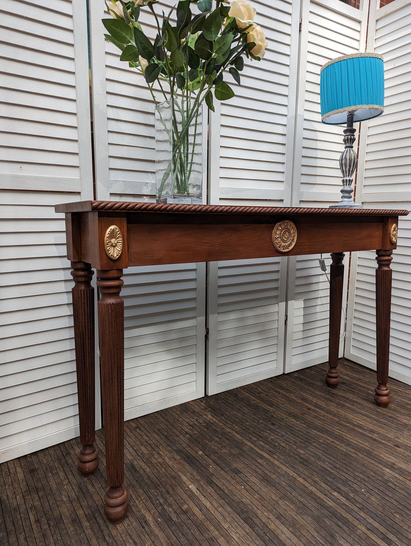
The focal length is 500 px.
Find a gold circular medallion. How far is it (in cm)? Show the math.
Pixel: (113, 242)
Endpoints: (112, 225), (114, 259)
Size in pixels = √((114 - 112)² + (259 - 225)²) = 34 px
True size ≈ 8.0 cm
Depth = focal length × true size / size in pixels = 500 × 8.0 / 34 = 117.6 cm
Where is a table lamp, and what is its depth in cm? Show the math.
Pixel: (351, 105)
Endpoints: (343, 208), (355, 53)
Size in pixels = √((355 - 343)² + (208 - 53)²) = 155 px
True size ≈ 53.8 cm
Depth = focal length × true size / size in pixels = 500 × 53.8 / 155 = 173.5 cm
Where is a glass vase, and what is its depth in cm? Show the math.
Pixel: (179, 152)
Endpoints: (178, 99), (180, 202)
Size in pixels = √((180 - 178)² + (202 - 99)²) = 103 px
True size ≈ 29.7 cm
Depth = focal length × true size / size in pixels = 500 × 29.7 / 103 = 144.2 cm
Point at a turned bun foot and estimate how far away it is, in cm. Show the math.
Pixel: (115, 504)
Endpoints: (114, 525), (117, 487)
Size in pixels = √((117 - 114)² + (525 - 487)²) = 38 px
True size ≈ 9.8 cm
Depth = focal length × true size / size in pixels = 500 × 9.8 / 38 = 128.9 cm
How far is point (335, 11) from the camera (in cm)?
207.7
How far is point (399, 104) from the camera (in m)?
2.067
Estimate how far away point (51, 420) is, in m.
1.611
